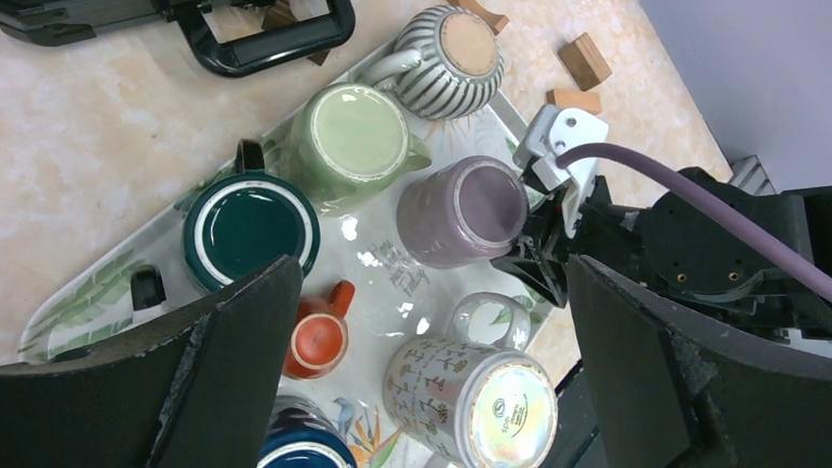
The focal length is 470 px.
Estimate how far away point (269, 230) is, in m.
0.295
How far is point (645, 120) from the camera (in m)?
0.633
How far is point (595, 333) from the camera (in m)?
0.123
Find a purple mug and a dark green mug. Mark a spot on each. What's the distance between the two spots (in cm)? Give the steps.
Purple mug: pixel (460, 214), depth ≈ 35.2 cm
Dark green mug: pixel (252, 220), depth ≈ 29.2 cm
Difference in the image plane ≈ 13.3 cm
Depth difference = 35.2 - 29.2 = 6.0 cm
Straight-line distance = √(difference in the image plane² + depth difference²) = √(13.3² + 6.0²) = 14.6 cm
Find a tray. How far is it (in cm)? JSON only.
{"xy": [409, 294], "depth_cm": 42.0}
